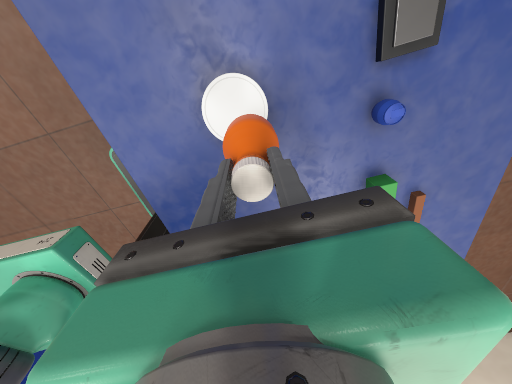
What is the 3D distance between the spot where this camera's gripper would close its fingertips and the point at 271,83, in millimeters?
236

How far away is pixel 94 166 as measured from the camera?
4.256 feet

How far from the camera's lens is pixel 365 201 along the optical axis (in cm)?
6.7

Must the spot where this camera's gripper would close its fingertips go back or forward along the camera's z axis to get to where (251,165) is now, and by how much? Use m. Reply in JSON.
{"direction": "back", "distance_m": 0.045}

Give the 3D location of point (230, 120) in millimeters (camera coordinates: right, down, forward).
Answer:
(-45, -127, 336)

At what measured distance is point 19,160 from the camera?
1259 millimetres

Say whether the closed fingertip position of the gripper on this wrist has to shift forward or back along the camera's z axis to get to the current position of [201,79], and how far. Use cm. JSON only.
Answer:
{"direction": "forward", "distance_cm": 15.3}

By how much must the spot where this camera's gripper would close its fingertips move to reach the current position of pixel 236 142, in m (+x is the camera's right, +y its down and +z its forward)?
(-0.015, -0.022, 0.001)

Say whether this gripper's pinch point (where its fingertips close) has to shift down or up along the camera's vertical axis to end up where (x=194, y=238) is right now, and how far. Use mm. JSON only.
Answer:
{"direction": "down", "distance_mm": 45}

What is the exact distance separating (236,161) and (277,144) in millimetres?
59

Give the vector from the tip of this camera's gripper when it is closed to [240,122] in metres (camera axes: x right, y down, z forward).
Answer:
(-0.013, -0.047, 0.017)

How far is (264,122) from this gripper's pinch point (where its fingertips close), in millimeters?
55

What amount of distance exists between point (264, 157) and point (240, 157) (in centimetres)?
2.2

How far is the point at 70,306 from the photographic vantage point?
1.423ft

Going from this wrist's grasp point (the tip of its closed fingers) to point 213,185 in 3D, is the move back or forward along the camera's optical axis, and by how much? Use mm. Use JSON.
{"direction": "back", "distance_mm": 47}

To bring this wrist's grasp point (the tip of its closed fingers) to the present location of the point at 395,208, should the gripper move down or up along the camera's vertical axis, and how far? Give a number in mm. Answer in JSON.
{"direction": "down", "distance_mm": 32}

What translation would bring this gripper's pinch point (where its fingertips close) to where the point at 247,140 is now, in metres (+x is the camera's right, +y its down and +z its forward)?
(-0.004, -0.022, -0.004)

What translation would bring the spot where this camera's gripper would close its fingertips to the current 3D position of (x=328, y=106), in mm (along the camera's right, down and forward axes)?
(144, -139, 183)

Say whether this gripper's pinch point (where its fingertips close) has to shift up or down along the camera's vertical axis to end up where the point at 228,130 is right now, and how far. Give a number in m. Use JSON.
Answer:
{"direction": "up", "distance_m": 0.040}

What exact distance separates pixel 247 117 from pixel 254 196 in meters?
0.104
